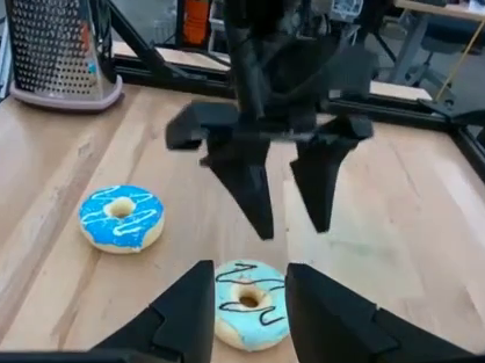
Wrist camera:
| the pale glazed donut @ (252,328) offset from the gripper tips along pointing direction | 148 millimetres |
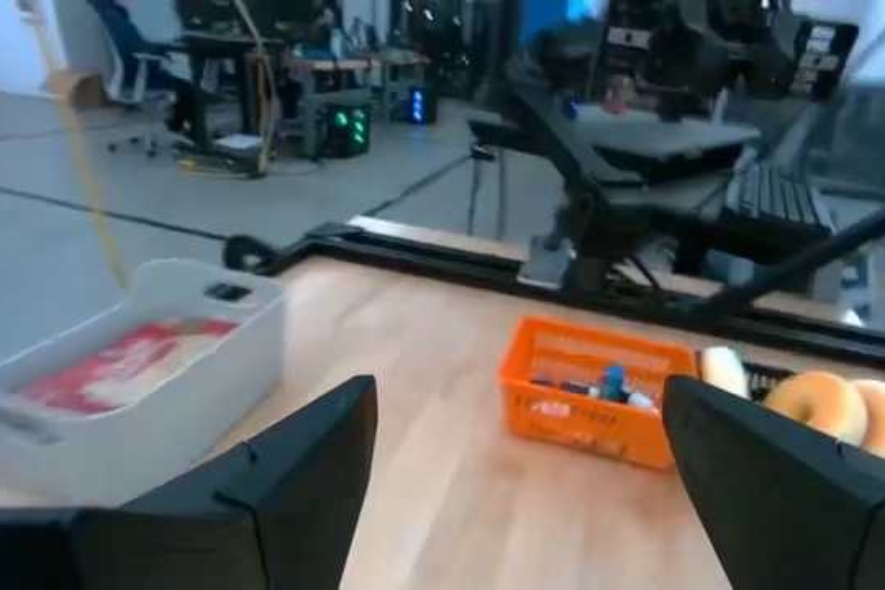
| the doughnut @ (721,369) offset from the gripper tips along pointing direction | 257 millimetres |
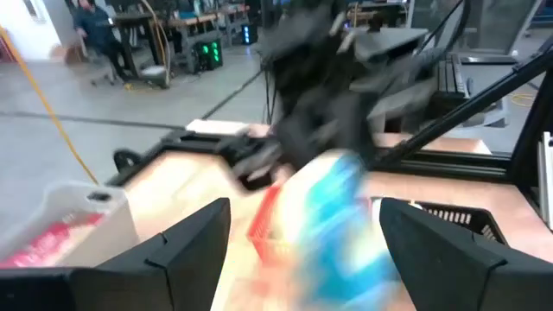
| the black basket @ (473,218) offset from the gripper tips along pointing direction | 230 millimetres |
